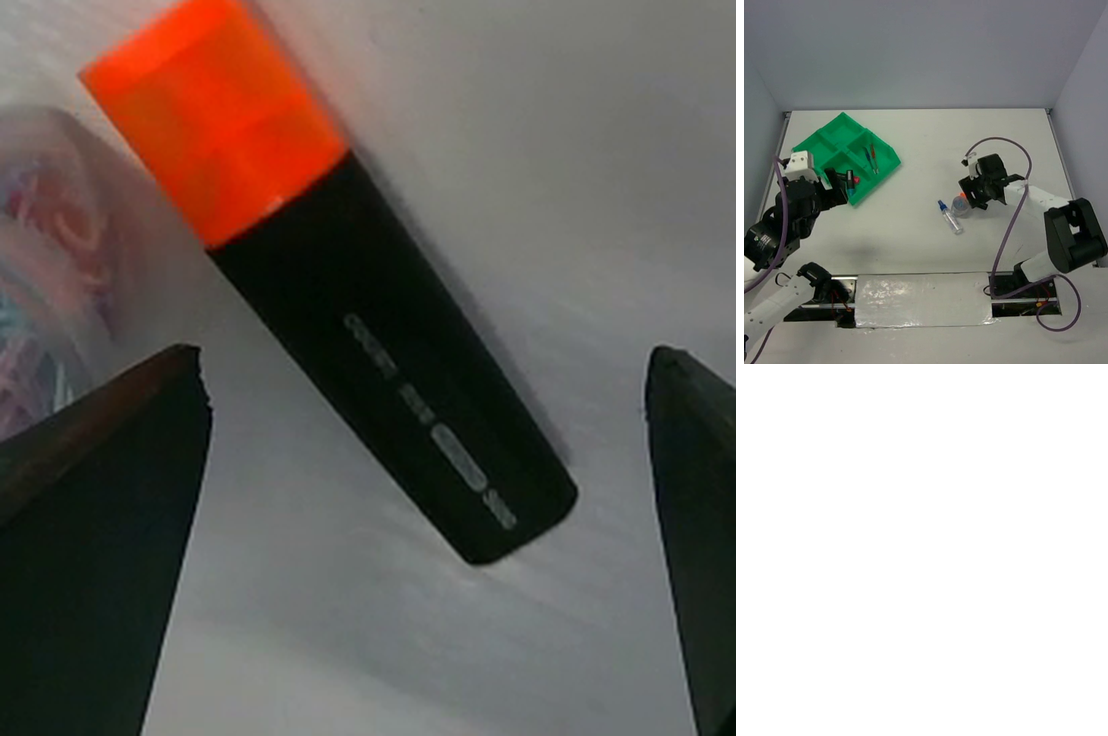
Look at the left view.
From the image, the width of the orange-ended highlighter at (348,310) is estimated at 27 mm.
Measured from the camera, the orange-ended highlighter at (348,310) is 163 mm away.
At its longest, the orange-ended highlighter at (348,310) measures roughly 105 mm.
